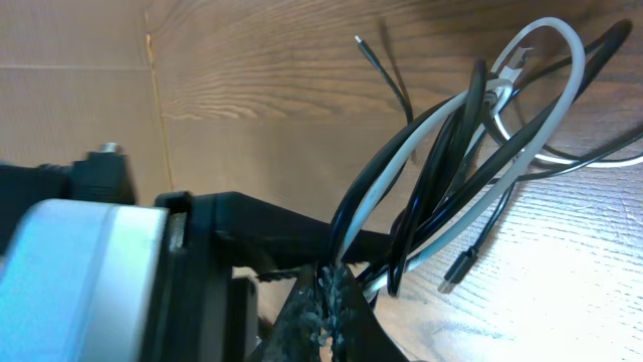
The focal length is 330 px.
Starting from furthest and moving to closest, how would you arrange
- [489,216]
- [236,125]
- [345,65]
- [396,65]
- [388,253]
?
[236,125] > [345,65] > [396,65] > [489,216] > [388,253]

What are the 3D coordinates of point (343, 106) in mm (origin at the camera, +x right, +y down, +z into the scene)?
(26, -79, 350)

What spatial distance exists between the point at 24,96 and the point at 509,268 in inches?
36.82

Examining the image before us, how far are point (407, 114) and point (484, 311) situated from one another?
0.180m

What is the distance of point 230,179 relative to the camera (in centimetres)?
60.5

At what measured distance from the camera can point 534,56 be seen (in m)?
0.210

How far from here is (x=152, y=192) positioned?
0.877m

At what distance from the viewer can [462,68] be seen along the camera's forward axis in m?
0.246

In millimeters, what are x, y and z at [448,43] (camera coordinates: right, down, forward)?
(100, -105, 250)

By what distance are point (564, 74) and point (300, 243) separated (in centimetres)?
19.8

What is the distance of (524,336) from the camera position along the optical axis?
0.819 ft

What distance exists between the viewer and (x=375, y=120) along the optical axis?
320 millimetres

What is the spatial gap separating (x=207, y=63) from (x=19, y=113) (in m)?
0.462

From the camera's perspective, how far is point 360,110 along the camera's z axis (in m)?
0.332

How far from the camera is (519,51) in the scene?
21.5cm

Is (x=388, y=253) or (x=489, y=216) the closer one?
(x=388, y=253)

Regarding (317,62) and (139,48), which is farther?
(139,48)
